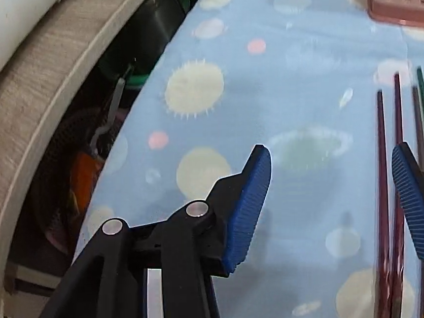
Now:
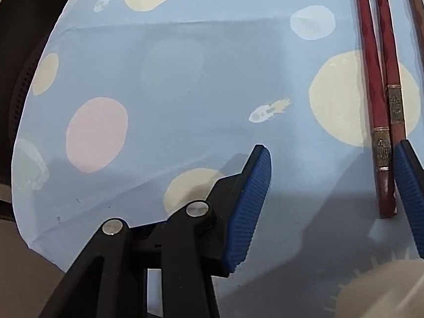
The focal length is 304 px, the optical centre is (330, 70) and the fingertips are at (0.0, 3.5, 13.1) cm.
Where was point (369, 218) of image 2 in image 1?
out of view
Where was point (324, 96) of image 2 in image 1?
[346, 302]
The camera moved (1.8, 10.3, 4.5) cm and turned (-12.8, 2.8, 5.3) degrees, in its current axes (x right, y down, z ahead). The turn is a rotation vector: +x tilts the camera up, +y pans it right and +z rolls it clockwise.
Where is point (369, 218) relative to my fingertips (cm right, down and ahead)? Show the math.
Same point in image 1: out of view, so can't triangulate
Estimated depth: about 11.9 cm
Right of the camera: about 1.7 cm
Down from the camera: about 6.4 cm
Offset = (right, down, depth) - fingertips = (1.7, 6.4, 11.9) - (0.0, 3.5, 13.1) = (1.7, 2.9, -1.2) cm
If I closed now, would that point be between the fingertips? no
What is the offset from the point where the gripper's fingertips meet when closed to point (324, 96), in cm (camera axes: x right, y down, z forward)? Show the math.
Same point in image 1: (346, 302)
Lens distortion: too large to triangulate
Estimated depth: about 14.7 cm
Right of the camera = (x - centre x) * depth / focal length = (324 - 330) * 14.7 / 304 = -0.3 cm
Down from the camera = (y - centre y) * depth / focal length = (96 - 70) * 14.7 / 304 = 1.3 cm
Offset = (right, down, depth) - fingertips = (-0.3, 1.3, 14.7) - (0.0, 3.5, 13.1) = (-0.3, -2.2, 1.6) cm
If I closed now, would that point be between the fingertips? no
